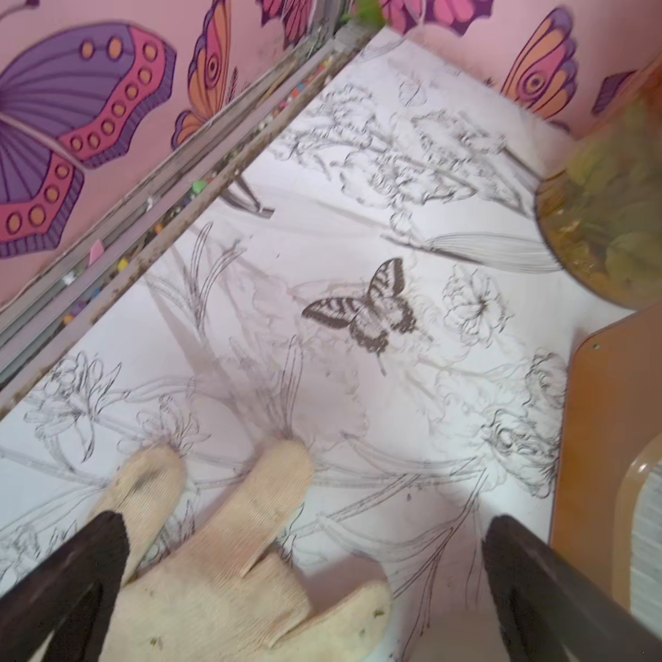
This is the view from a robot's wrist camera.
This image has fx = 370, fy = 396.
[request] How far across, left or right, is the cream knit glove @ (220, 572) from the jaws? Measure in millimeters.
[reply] Left 41 mm
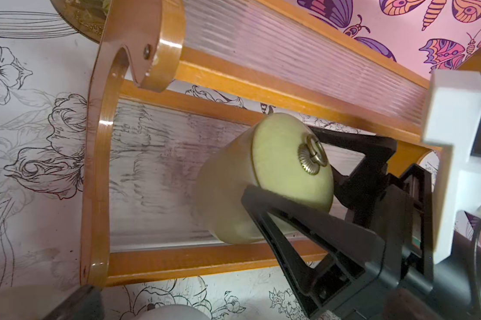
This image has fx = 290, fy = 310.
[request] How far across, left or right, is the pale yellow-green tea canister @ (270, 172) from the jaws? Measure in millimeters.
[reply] Right 16 mm
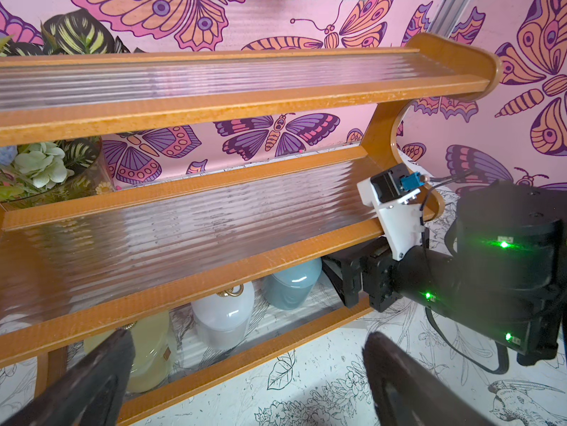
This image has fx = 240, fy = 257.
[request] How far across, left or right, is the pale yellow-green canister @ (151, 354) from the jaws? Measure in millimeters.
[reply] Left 94 mm
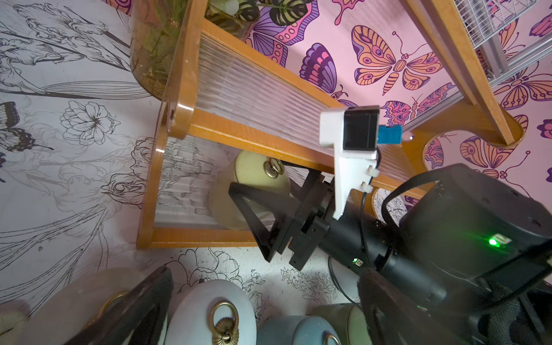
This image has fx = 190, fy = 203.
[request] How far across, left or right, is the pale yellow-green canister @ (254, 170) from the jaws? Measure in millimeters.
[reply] Left 14 mm
